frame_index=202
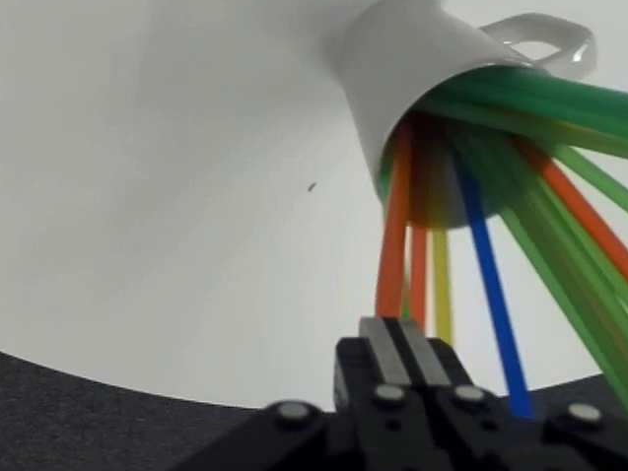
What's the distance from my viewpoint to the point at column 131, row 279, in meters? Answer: The camera is 0.441 m from the point at column 131, row 279.
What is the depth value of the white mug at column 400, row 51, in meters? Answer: 0.315 m from the camera.
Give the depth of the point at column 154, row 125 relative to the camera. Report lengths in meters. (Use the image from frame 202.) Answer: 0.377 m, roughly.
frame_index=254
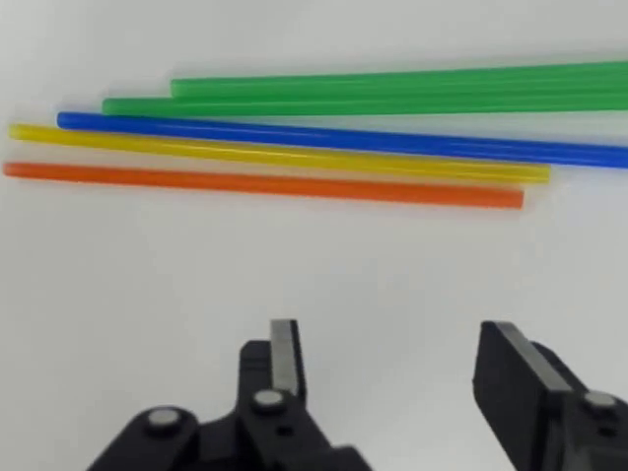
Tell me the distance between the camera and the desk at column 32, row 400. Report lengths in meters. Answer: Somewhere near 0.400 m.
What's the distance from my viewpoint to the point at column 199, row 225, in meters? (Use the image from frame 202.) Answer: 0.428 m.
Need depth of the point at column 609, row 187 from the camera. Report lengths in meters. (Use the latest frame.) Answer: I'd estimate 0.269 m.
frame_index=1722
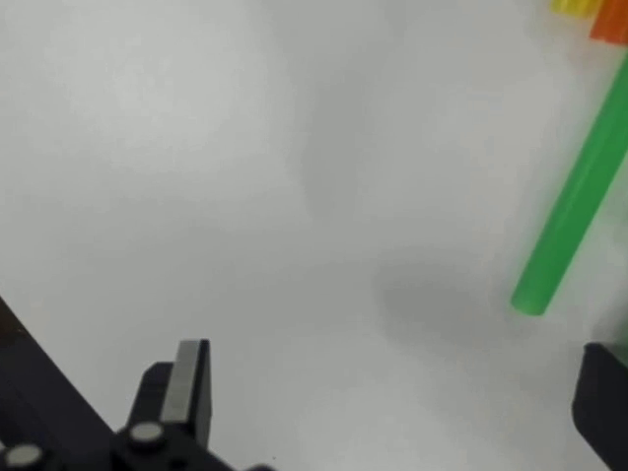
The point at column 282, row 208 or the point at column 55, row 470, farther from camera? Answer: The point at column 282, row 208 sits farther back.
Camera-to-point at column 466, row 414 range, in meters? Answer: The camera is 0.177 m from the point at column 466, row 414.
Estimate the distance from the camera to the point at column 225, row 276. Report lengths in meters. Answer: 0.191 m or so.
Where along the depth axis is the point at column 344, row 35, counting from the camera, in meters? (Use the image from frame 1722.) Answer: Around 0.157 m.
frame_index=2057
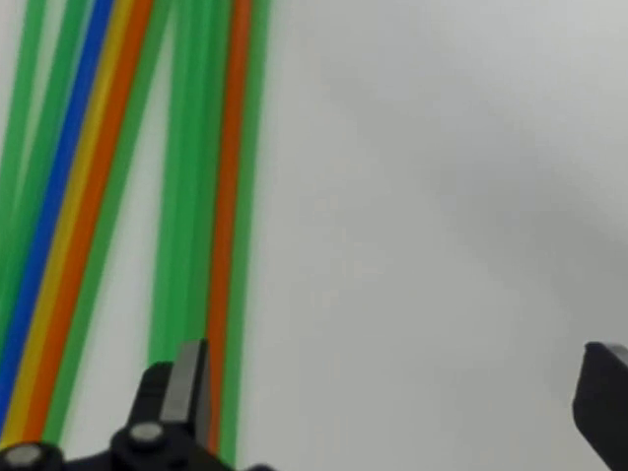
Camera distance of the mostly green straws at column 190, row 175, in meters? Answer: Around 0.289 m.
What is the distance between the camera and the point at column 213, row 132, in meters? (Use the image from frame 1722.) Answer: 0.178 m.
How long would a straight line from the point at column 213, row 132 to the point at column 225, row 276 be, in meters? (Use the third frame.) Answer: Estimated: 0.041 m.
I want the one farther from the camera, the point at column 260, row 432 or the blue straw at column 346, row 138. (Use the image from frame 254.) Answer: I think the blue straw at column 346, row 138.
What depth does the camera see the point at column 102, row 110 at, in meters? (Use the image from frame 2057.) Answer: Around 0.287 m.
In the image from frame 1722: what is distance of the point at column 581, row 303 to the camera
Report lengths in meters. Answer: 0.157 m.
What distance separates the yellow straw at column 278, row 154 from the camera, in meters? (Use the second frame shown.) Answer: Approximately 0.297 m.
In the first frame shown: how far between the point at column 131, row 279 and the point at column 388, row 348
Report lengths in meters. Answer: Straight line: 0.320 m.
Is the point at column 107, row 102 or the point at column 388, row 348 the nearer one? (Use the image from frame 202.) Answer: The point at column 388, row 348, I think.
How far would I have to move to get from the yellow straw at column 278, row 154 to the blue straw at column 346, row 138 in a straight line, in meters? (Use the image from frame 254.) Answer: Best guess: 0.031 m.
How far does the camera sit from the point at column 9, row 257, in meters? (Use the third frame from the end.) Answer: Somewhere near 0.363 m.
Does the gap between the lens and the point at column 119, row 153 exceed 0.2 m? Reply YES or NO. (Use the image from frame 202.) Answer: YES
